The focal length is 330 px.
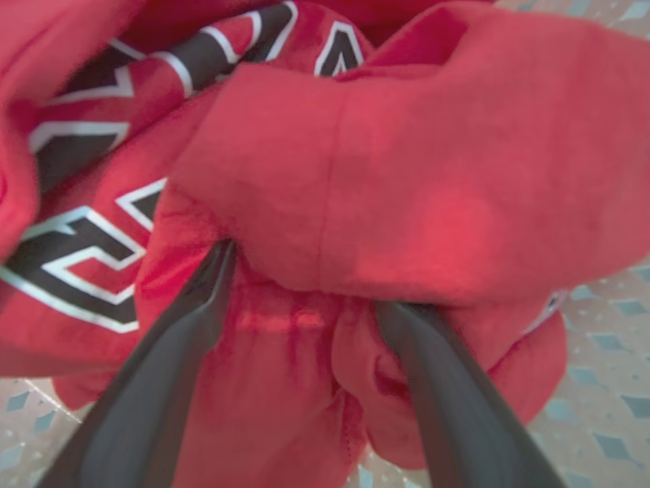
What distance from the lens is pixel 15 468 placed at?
0.303 ft

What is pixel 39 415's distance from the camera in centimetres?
10.8

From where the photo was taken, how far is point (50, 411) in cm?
11.2

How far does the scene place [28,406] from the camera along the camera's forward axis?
0.350 feet

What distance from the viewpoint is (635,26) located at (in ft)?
0.405

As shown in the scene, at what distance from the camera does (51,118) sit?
0.066 meters
